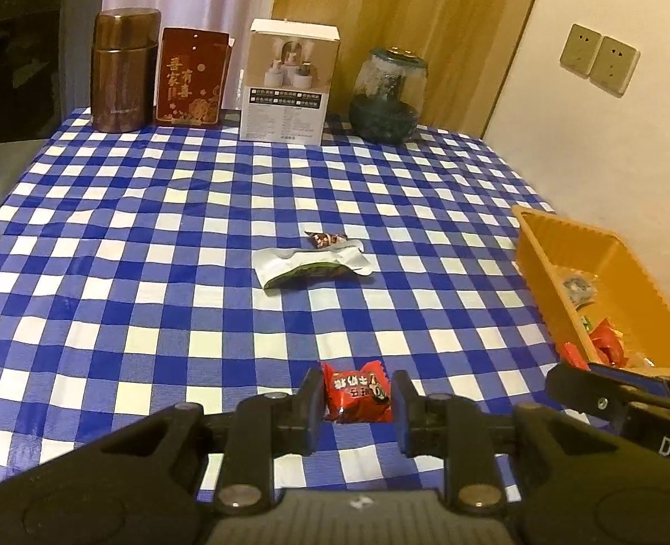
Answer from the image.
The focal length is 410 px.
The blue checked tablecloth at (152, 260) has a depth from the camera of 384 millimetres.
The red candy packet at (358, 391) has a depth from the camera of 140 millimetres.
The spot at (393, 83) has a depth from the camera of 626 millimetres.
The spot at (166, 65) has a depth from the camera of 543 millimetres.
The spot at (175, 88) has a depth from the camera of 571 millimetres.
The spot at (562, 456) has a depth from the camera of 65 millimetres.
